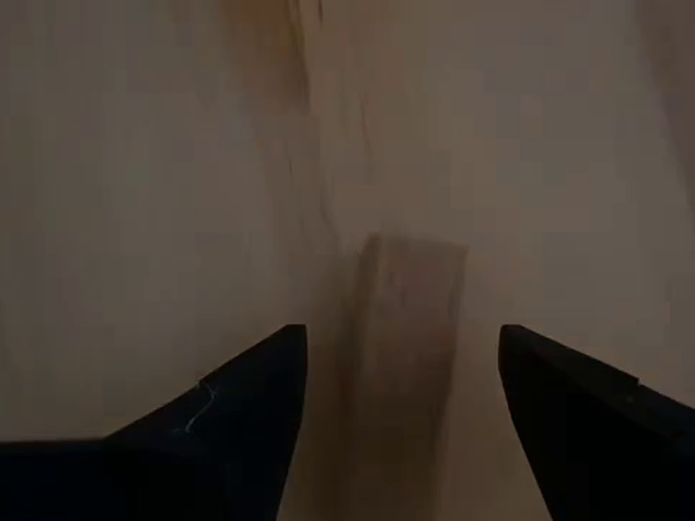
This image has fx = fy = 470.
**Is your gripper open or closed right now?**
It is open

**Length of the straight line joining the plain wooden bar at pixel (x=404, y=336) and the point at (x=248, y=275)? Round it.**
4 cm.

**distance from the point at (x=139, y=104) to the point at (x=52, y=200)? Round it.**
3 cm.

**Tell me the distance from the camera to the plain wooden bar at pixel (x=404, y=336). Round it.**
13 cm.

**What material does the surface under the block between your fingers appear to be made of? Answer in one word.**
Wood

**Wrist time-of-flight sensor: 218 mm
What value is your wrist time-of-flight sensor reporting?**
218 mm

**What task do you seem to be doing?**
Picking up a block

